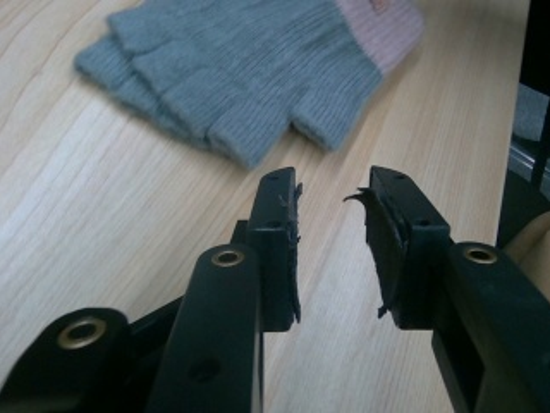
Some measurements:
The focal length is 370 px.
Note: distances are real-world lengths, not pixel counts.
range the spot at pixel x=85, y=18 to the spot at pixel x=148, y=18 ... 3.0 cm
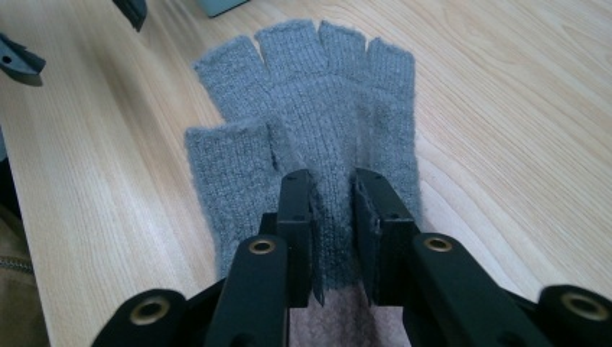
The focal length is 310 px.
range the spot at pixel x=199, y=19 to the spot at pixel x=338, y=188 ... 24.3 cm
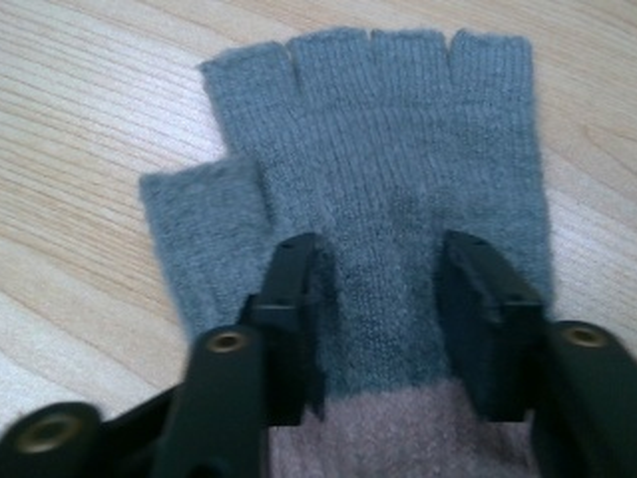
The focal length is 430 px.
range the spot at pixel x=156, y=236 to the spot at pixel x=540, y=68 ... 12.3 cm
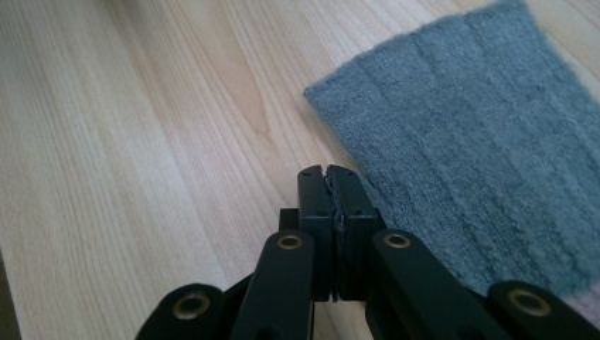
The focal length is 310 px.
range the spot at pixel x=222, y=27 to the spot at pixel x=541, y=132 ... 13.9 cm
